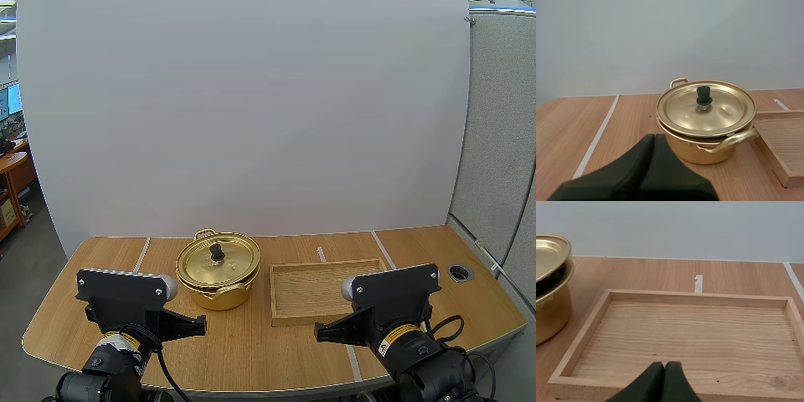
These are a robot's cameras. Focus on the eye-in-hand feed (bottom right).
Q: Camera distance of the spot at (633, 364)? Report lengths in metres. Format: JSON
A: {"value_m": 0.267}
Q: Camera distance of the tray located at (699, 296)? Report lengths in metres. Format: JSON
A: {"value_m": 0.339}
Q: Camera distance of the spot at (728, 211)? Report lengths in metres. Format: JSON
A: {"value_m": 0.419}
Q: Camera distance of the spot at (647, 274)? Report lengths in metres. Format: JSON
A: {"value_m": 0.439}
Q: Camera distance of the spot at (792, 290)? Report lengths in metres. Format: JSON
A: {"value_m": 0.380}
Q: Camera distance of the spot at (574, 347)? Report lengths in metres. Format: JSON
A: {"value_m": 0.271}
